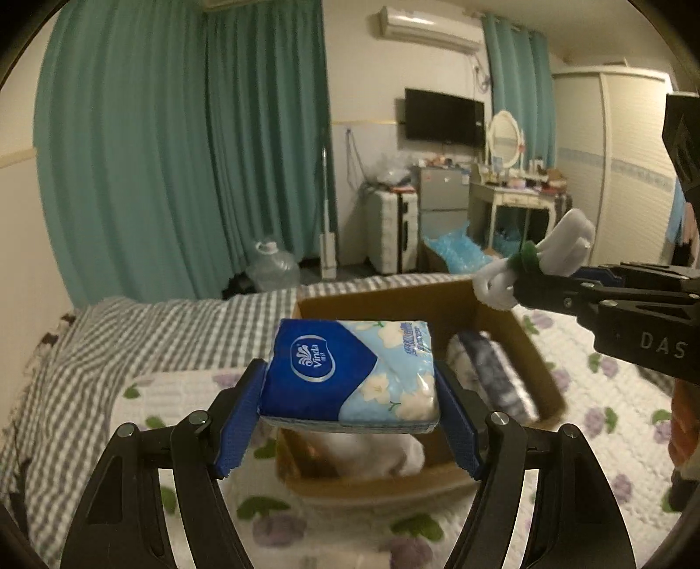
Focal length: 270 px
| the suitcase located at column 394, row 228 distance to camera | 1722mm |
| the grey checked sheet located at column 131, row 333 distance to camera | 387mm |
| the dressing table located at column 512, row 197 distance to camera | 1689mm |
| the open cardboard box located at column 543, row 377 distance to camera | 177mm |
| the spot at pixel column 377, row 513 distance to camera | 186mm |
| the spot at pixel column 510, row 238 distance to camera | 1888mm |
